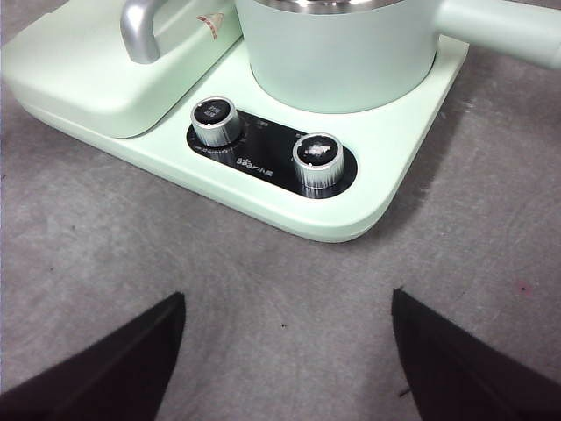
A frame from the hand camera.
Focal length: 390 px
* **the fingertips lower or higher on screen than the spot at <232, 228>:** lower
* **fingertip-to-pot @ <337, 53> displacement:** 1in right, 3in up and 7in forward
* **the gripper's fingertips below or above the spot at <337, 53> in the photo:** below
